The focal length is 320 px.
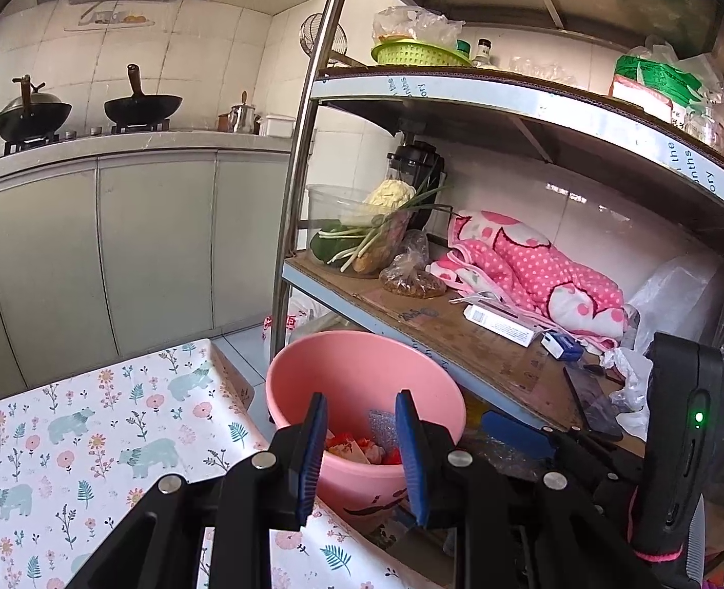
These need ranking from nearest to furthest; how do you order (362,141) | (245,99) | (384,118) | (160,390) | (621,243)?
(160,390) < (621,243) < (384,118) < (362,141) < (245,99)

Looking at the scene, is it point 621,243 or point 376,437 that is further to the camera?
point 621,243

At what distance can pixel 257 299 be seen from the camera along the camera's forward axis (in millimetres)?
1243

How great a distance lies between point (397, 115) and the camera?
29.45 inches

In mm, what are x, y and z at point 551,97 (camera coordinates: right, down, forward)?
(225, -244, 277)

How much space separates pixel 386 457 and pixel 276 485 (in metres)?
0.423

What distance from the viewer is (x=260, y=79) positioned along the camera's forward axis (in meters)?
1.281

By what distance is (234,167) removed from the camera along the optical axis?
3.048 feet

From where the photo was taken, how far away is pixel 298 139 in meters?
0.575

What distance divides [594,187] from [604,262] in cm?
17.3

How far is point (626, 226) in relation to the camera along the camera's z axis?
51.0cm

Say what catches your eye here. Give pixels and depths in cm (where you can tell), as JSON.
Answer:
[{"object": "pink bucket", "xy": [366, 363], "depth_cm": 43.9}, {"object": "floral bear cloth", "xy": [84, 461]}]

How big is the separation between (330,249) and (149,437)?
45.2 centimetres

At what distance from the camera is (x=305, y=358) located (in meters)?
0.391

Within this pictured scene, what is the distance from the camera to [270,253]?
47.18 inches

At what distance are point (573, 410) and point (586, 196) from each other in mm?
495

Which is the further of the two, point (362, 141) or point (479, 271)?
point (362, 141)

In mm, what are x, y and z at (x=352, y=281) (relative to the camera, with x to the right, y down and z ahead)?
(-17, -24, 597)
